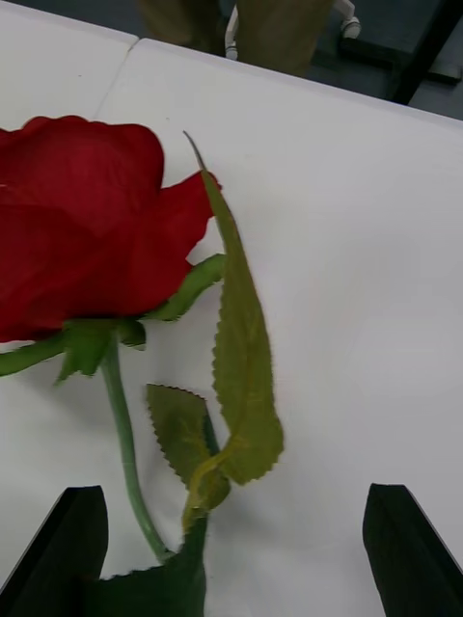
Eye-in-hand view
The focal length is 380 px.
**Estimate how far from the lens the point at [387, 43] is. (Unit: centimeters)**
123.4 cm

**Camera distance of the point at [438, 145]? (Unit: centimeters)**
19.5 cm

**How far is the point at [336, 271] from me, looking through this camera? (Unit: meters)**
0.169 m

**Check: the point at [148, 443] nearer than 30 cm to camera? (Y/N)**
Y

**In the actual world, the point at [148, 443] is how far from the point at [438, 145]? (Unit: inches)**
7.9 in

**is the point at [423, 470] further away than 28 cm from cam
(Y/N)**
N

